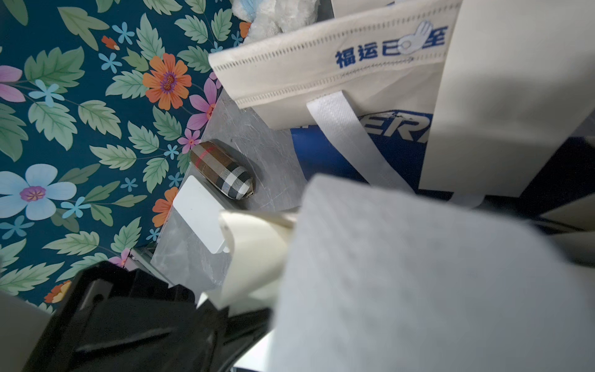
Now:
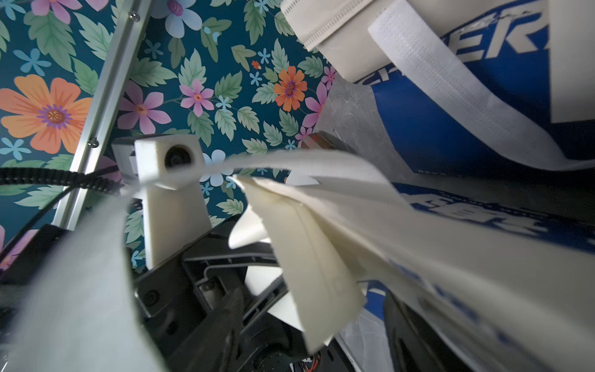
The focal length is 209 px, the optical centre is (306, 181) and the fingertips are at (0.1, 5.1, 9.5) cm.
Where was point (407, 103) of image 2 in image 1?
[322, 149]
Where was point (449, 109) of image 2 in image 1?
[356, 166]
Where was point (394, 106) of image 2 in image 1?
[309, 149]
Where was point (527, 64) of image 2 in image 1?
[407, 146]
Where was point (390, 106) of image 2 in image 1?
[306, 148]
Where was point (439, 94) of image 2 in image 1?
[353, 157]
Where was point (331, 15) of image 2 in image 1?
[273, 88]
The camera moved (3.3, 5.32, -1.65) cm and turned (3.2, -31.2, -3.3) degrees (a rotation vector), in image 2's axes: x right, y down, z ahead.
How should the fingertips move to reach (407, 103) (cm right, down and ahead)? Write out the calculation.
Match in image 1: (322, 149)
Lens distortion: small
Corrected for the turn = (322, 149) rotated by (-3.2, 31.2, 3.3) degrees = (457, 160)
Parallax in y = 160 - 103 = 57 px
Pixels from centre = 160 - 181 = -21 px
Depth = (focal length × move down - pixels from centre × move ahead) / parallax = (209 × 5.32 - (-21) × (-1.65)) / 57 = (1111.88 - 34.65) / 57 = 1077.23 / 57 = 18.9 cm
Right of the camera ≈ 9.1 cm
Down from the camera ≈ -6.6 cm
From the fingertips = (right, down, depth) - fingertips = (9.1, -6.6, 18.9) - (0.1, 5.1, 9.5) = (9.0, -11.7, 9.4) cm
Would the fingertips close on that exact spot? no
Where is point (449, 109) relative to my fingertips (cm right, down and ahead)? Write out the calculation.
Match in image 1: (356, 166)
Lens distortion: small
Corrected for the turn = (356, 166) rotated by (-3.2, 31.2, 3.3) degrees = (513, 183)
Parallax in y = 183 - 109 = 74 px
Pixels from centre = 183 - 181 = 2 px
Depth = (focal length × move down - pixels from centre × move ahead) / parallax = (209 × 5.32 - 2 × (-1.65)) / 74 = (1111.88 - (-3.3)) / 74 = 1115.18 / 74 = 15.1 cm
Right of the camera ≈ 10.3 cm
Down from the camera ≈ -4.8 cm
From the fingertips = (right, down, depth) - fingertips = (10.3, -4.8, 15.1) - (0.1, 5.1, 9.5) = (10.2, -9.9, 5.6) cm
Would the fingertips close on that exact spot? no
